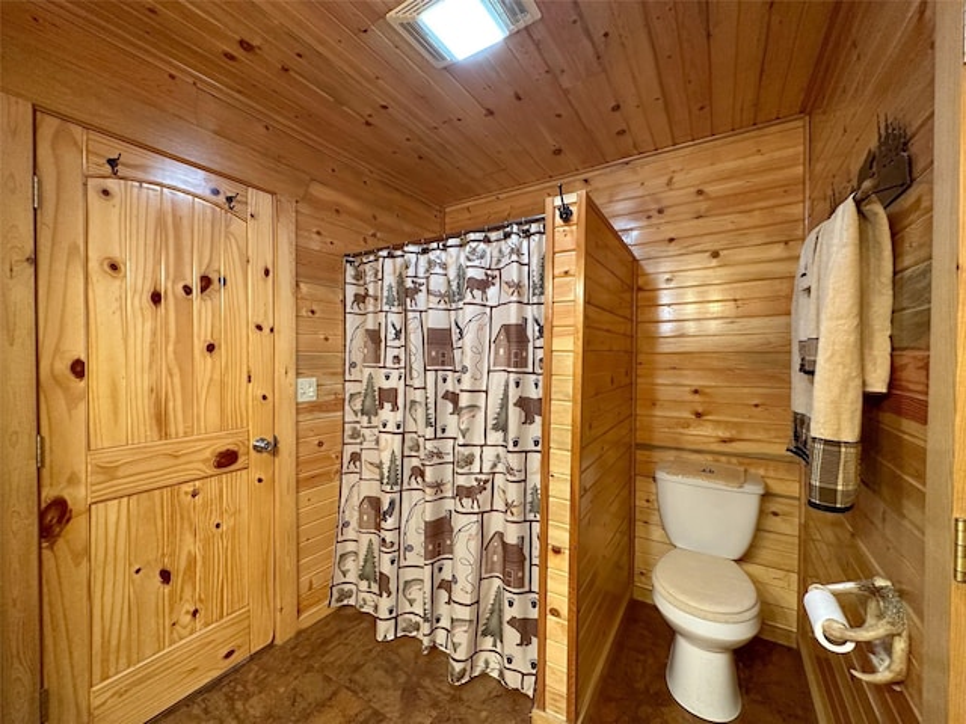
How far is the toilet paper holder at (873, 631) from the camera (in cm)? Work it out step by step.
Opposite edges: (877, 576), (877, 685)
Real span ≈ 19.9 cm
Apparent span = 685 − 576 = 109 px
Focal length ≈ 360 px
Distance from the camera = focal length × real span ÷ apparent span = 360 × 19.9 ÷ 109 = 65.7 cm
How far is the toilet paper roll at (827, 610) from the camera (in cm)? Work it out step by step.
Opposite edges: (814, 584), (839, 654)
Real span ≈ 14.1 cm
Apparent span = √((839 − 814)² + (654 − 584)²) = 74 px
Distance from the camera = focal length × real span ÷ apparent span = 360 × 14.1 ÷ 74 = 68.6 cm
